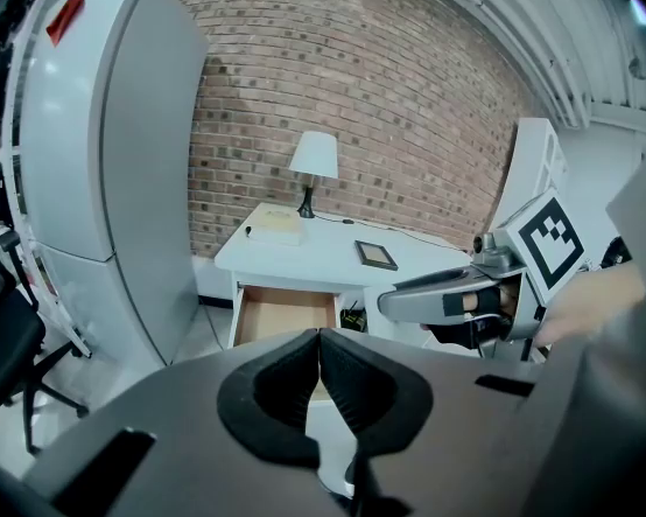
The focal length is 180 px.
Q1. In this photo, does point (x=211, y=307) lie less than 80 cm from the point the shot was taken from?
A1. No.

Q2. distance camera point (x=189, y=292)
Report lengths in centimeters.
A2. 88.6

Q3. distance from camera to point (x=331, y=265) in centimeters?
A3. 46.5

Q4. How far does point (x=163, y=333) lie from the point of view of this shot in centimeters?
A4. 61.5

